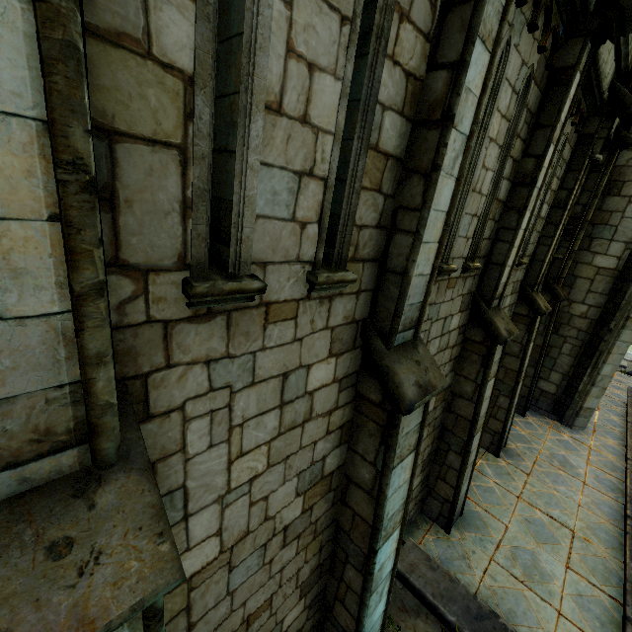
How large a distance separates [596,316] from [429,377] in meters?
10.6

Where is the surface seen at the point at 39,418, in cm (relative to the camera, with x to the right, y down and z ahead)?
(-106, 39, 121)

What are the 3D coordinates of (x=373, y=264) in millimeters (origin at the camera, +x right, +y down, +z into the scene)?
(549, -493, 3002)

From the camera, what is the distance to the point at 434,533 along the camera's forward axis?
6.45 m

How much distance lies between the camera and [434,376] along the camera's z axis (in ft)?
11.2

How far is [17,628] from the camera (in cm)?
109

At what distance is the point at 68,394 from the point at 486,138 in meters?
4.58

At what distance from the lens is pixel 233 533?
2650 millimetres

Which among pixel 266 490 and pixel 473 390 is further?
pixel 473 390

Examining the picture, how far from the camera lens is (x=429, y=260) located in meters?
3.14

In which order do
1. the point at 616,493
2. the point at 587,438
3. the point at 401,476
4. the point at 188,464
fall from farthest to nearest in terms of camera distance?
the point at 587,438 > the point at 616,493 > the point at 401,476 > the point at 188,464

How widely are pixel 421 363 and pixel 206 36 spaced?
10.1 ft

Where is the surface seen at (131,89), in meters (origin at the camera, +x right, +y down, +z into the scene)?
(-0.76, -0.93, 1.30)

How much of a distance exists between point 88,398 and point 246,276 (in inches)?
40.6

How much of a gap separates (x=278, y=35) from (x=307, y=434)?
116 inches

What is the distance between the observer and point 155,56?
131cm

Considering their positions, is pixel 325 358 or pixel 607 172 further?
pixel 607 172

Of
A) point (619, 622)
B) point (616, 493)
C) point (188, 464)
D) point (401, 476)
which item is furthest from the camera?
point (616, 493)

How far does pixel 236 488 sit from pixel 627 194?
13.1 m

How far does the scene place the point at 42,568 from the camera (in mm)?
1192

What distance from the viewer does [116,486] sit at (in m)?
1.43

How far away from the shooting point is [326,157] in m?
2.14

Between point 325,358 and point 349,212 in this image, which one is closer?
point 349,212
